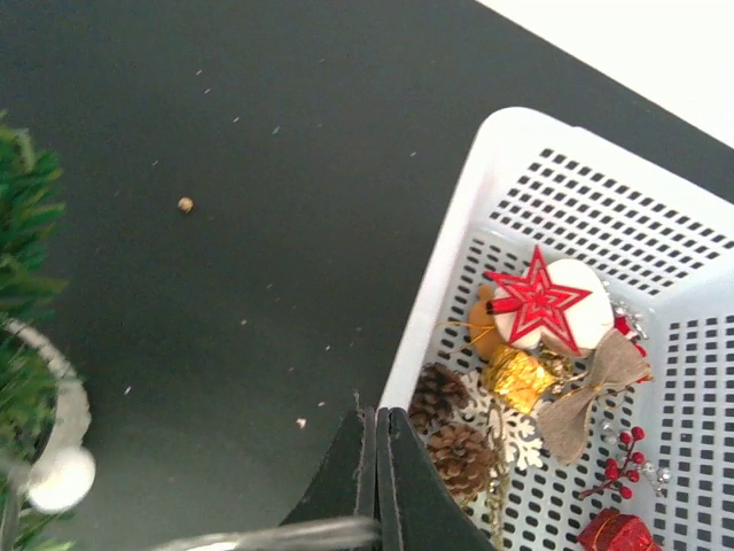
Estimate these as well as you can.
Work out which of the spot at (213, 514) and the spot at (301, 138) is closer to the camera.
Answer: The spot at (213, 514), I think.
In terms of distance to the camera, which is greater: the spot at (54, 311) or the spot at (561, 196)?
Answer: The spot at (561, 196) is deeper.
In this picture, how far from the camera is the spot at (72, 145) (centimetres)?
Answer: Roughly 33.3 centimeters from the viewpoint.
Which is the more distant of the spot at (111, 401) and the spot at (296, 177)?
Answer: Probably the spot at (296, 177).
